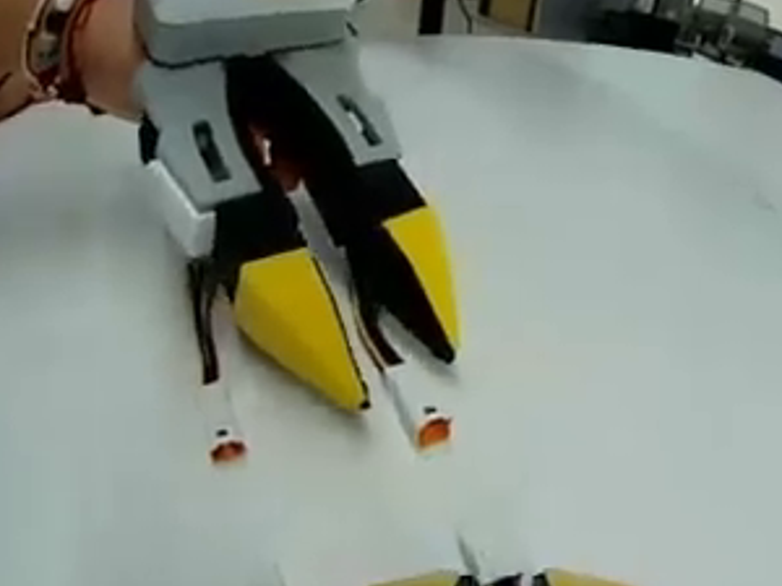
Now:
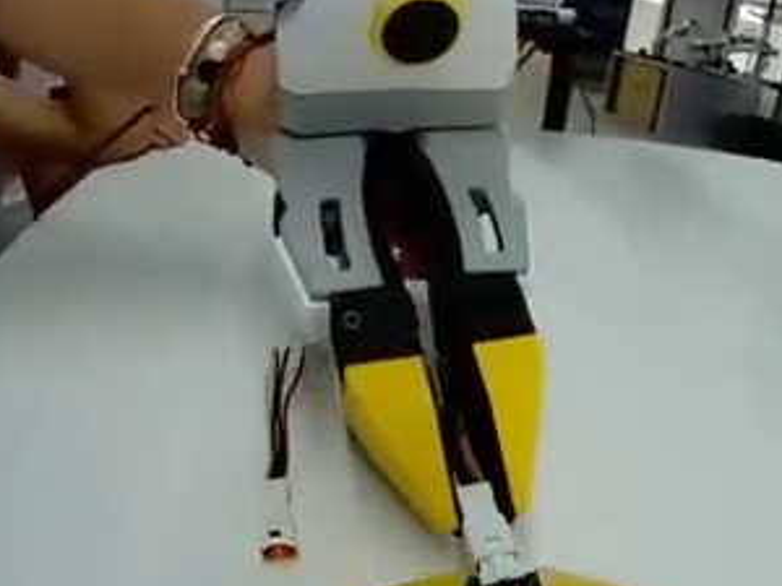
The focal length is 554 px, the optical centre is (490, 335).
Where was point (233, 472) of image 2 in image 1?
[167, 388]
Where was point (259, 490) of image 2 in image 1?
[197, 396]
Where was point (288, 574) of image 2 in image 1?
[238, 472]
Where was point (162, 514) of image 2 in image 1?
[108, 441]
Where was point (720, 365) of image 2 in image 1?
[615, 236]
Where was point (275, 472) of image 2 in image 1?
[209, 377]
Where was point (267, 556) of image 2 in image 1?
[216, 456]
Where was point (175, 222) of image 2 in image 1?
[69, 167]
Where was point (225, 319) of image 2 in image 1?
[134, 247]
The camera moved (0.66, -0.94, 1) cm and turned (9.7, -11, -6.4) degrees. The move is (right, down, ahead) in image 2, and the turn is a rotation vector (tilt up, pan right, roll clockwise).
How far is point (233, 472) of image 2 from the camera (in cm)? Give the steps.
Match in image 1: (167, 388)
Lens distortion: too large to triangulate
Depth ≈ 16.0 cm
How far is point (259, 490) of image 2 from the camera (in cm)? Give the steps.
Match in image 1: (197, 396)
Lens distortion: too large to triangulate
Depth ≈ 15.6 cm
